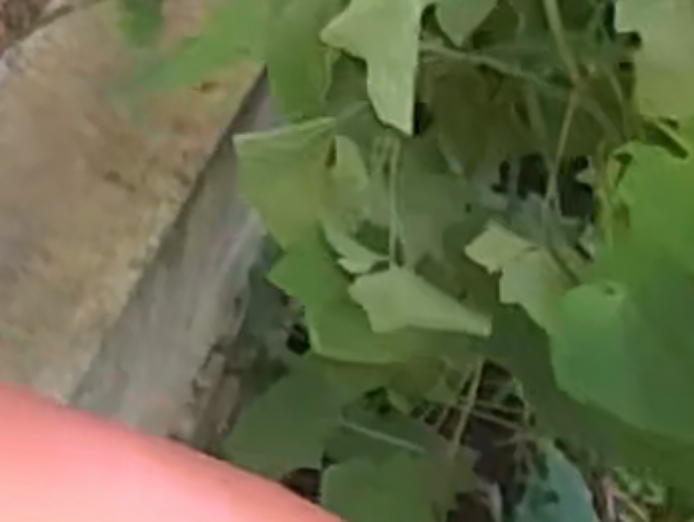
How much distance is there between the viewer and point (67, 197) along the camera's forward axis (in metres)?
0.860

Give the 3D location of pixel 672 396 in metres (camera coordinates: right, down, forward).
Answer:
(0.104, 0.043, 0.435)

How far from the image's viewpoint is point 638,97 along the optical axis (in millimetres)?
433

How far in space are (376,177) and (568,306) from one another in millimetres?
272

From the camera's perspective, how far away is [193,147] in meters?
0.911

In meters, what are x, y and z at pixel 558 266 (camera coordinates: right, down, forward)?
(0.074, 0.002, 0.473)

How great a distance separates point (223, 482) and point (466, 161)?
50.1cm

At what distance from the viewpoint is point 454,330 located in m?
0.569

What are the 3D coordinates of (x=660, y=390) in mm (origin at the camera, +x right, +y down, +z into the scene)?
(101, 41, 438)

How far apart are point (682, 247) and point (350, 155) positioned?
1.045ft

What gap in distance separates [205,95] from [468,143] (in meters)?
0.224

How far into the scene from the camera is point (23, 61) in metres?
0.936

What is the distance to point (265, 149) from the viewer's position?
71.6 cm

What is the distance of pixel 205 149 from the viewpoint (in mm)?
909

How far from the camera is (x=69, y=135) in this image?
2.969 ft

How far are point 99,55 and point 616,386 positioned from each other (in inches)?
23.46

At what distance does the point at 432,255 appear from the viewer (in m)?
0.651

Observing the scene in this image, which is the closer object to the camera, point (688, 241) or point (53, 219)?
point (688, 241)

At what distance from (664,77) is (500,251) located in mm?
99
